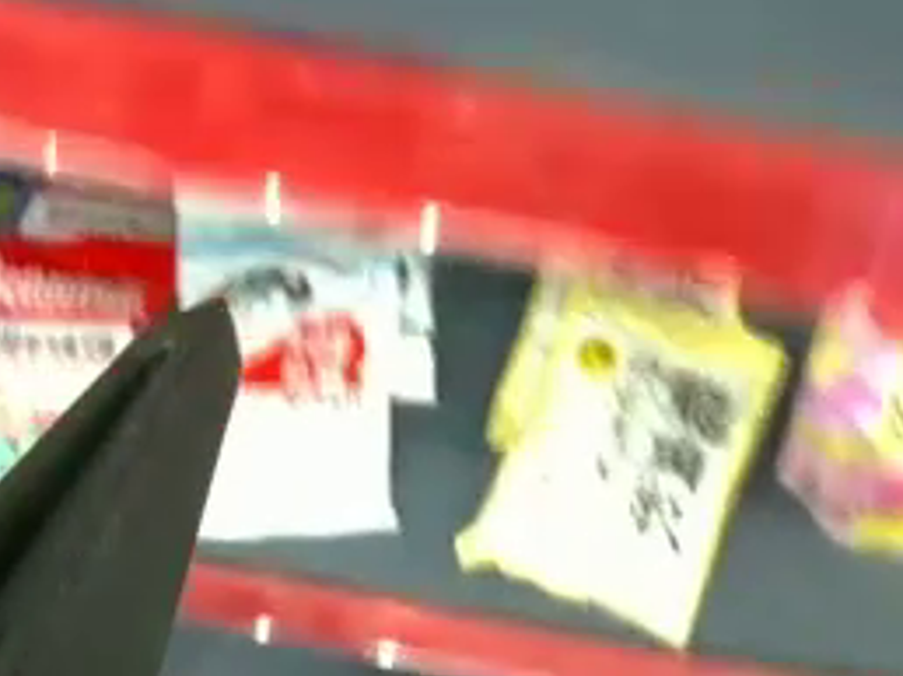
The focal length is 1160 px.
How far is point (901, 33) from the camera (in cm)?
28.0
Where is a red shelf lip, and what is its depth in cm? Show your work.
Location: (134, 99)
Edges: (570, 248), (598, 100)
Apparent size = √((598 − 570)² + (248 − 100)²) = 151 px
Real size ≈ 3.6 cm
Depth = focal length × real size / apparent size = 1160 × 3.6 / 151 = 27.7 cm
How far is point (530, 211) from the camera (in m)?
0.27
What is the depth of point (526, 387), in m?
0.69
